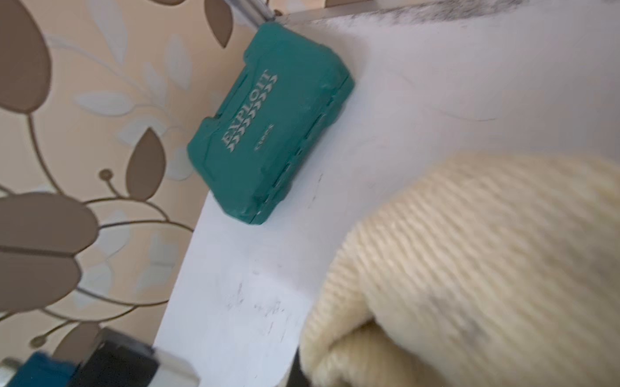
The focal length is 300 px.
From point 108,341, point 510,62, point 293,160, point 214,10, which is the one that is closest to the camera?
point 108,341

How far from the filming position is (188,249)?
0.502 metres

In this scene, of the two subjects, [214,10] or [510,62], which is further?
[214,10]

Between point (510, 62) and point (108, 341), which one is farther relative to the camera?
point (510, 62)

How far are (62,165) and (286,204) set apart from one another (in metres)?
0.302

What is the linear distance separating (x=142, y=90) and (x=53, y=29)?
113mm

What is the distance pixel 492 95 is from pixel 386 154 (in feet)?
0.394

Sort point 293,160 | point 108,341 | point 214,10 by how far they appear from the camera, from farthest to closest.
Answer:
point 214,10 → point 293,160 → point 108,341

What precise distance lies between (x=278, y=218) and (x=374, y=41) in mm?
262

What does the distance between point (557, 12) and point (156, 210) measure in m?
0.583

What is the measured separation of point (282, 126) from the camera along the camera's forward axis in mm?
379

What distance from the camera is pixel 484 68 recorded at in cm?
30.9

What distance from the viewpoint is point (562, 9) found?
0.283 meters

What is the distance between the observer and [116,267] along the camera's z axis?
1.597 ft

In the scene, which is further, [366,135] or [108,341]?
[366,135]

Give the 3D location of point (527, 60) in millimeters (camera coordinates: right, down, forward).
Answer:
(218, -124, 288)

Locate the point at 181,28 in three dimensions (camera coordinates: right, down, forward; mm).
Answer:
(-204, -247, 484)

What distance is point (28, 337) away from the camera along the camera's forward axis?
0.426 m

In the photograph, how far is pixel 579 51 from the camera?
0.868 ft

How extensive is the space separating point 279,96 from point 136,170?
25.7 cm

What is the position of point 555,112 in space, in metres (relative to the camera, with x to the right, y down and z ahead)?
(0.226, -0.070, 0.262)

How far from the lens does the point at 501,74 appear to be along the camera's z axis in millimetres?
298

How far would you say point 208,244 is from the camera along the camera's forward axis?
1.570 feet
